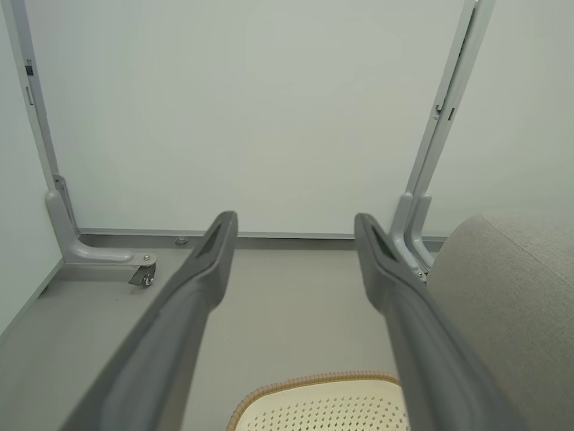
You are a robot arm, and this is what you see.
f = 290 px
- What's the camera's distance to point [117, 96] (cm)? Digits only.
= 65
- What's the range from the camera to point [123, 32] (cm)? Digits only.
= 59
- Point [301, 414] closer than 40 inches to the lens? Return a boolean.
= true
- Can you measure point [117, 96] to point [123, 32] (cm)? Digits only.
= 14
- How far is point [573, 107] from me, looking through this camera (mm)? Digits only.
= 821
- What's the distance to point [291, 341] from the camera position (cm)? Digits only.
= 68
